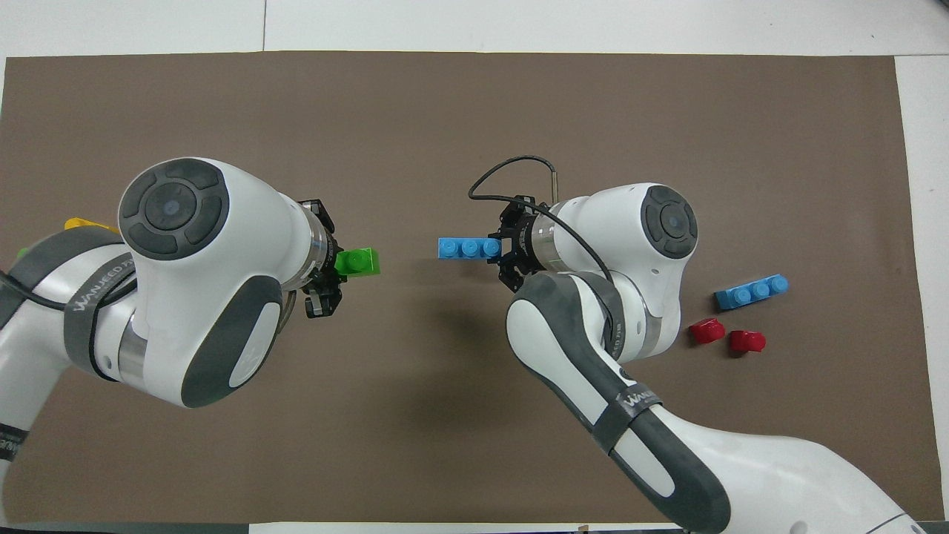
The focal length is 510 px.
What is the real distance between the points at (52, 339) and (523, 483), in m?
0.666
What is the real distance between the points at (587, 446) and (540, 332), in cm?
45.3
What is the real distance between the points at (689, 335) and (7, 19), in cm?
133.2
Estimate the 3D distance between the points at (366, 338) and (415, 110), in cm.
40.3
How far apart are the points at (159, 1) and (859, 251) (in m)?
1.301
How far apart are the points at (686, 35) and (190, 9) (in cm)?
89.3
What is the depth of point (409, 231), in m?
0.866
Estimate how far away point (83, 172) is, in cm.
88.2
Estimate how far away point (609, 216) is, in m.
0.480
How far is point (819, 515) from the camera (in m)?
0.330
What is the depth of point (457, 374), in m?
0.840
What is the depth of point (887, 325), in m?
0.845
